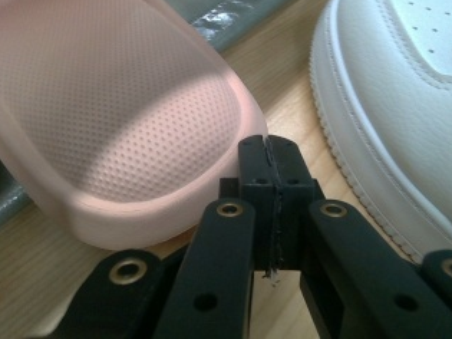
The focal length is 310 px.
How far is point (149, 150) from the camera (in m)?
0.091
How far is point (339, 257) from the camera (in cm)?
5.9
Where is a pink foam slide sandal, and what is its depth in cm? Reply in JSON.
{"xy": [111, 109], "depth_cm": 9.7}
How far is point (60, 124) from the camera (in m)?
0.094
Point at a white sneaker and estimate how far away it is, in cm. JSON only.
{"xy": [431, 62], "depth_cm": 11.1}
